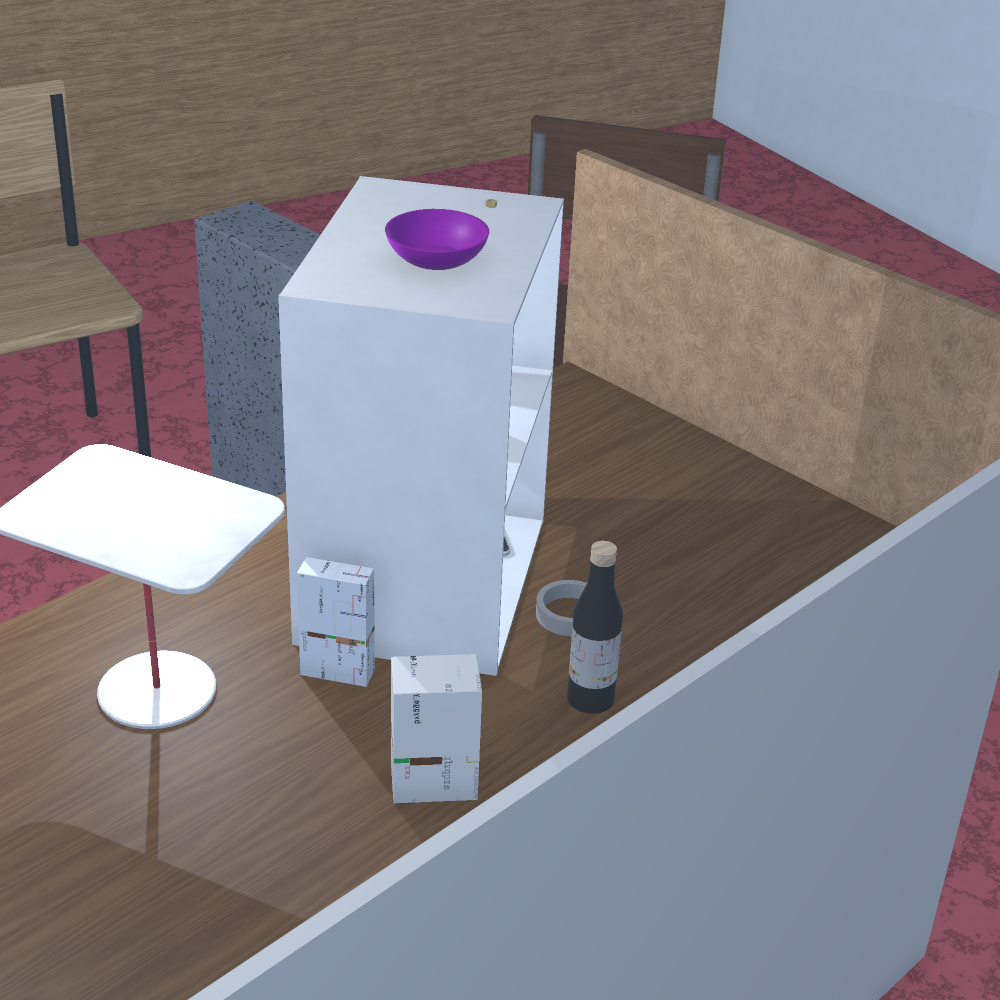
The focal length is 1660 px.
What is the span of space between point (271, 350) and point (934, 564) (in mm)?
1729

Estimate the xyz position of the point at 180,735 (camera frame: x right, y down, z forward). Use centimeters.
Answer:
(-38.5, 28.4, 200.4)

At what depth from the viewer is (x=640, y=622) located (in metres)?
2.23

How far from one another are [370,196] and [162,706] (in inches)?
27.27

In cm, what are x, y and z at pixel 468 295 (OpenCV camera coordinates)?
(-3.6, -23.4, 189.8)

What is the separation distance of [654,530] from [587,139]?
142.0 cm

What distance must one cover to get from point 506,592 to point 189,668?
44.1 centimetres

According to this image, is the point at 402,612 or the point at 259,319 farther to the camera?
the point at 259,319

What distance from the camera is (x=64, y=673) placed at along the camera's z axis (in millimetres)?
2092

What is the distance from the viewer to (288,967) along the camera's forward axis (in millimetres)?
1424

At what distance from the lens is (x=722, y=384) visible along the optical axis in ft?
8.49

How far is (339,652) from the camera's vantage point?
6.793 feet

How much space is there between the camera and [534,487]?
2.38 meters

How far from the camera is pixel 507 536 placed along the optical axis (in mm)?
2371

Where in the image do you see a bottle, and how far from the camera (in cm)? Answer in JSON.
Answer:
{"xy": [596, 636], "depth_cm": 199.9}

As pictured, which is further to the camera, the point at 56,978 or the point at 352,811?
the point at 352,811

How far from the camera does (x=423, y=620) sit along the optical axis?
209.4 cm

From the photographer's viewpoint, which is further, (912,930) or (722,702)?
(912,930)
